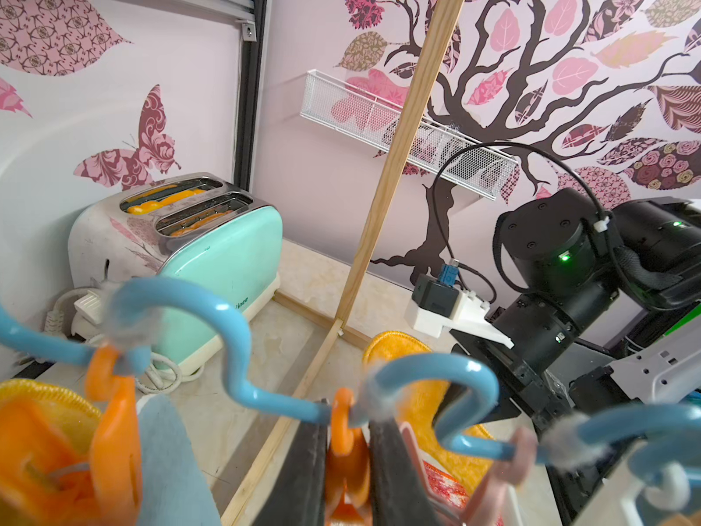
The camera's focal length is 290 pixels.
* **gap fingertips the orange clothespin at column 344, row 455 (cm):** 2.0
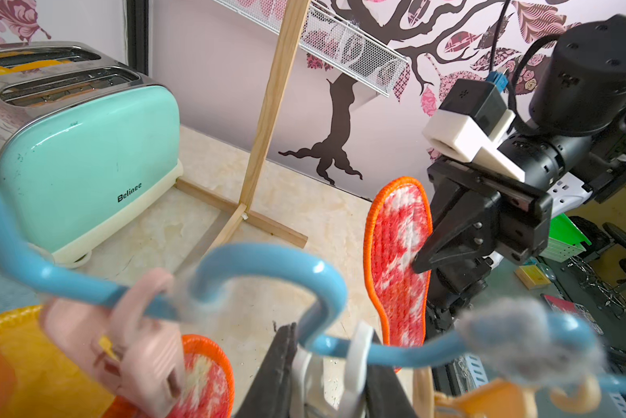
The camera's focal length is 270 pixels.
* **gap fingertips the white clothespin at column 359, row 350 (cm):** 2.1
